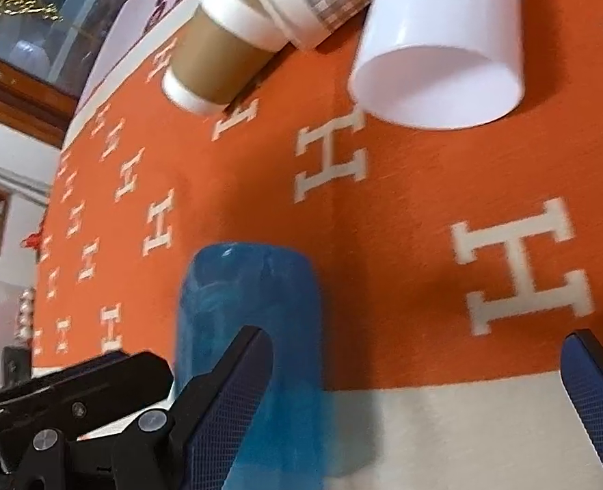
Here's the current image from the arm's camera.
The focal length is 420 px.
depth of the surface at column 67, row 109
50.4 in
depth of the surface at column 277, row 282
7.1 in
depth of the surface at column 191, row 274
7.5 in
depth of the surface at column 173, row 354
11.1 in
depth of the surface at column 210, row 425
3.5 in
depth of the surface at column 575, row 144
5.3 in
